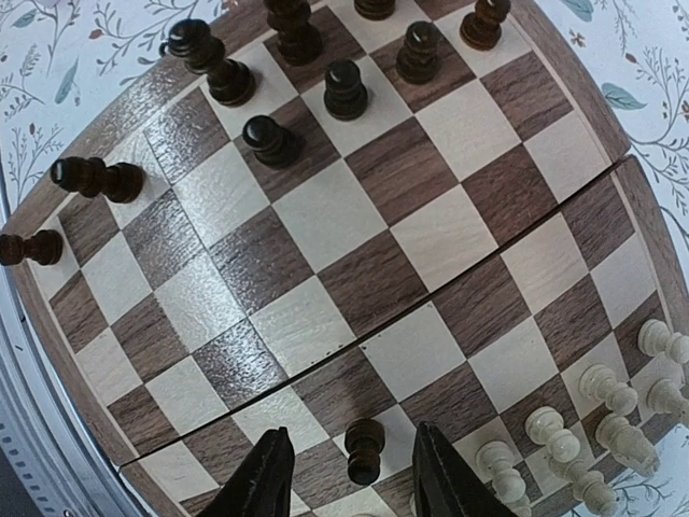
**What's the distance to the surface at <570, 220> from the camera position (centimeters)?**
The camera is 12.3cm from the surface at <570, 220>.

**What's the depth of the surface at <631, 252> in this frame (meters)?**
Looks like 0.123m.

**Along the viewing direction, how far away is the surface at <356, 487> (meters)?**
Its depth is about 0.134m.

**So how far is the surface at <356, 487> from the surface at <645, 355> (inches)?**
Best guess: 5.6in.

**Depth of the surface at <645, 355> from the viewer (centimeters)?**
Maybe 12.5cm.

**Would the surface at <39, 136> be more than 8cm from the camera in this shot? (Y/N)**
Y

